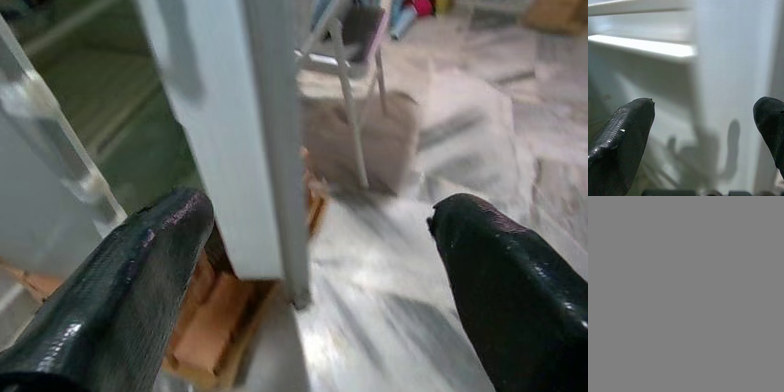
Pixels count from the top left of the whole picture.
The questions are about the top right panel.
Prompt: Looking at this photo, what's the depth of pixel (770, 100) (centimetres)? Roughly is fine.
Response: 9 cm.

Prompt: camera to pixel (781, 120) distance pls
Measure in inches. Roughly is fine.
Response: 3 in.

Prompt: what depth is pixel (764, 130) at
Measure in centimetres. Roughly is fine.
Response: 9 cm.

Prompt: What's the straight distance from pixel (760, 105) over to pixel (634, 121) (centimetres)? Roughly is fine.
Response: 7 cm.

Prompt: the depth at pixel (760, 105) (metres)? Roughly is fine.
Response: 0.09 m.

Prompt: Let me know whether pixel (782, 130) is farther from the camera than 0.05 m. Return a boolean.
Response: True

